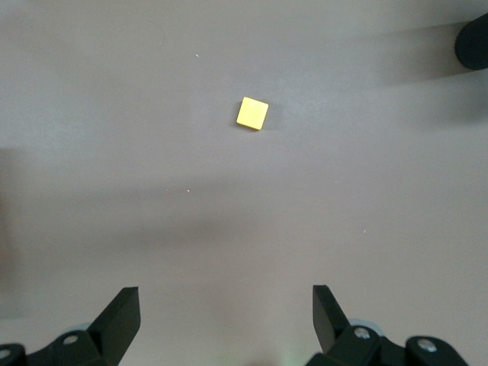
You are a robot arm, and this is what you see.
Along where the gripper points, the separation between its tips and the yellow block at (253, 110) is 16 in.
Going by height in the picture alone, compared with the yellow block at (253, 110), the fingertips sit lower.
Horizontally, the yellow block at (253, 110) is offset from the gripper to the right.
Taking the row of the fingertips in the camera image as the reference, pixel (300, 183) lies above it.
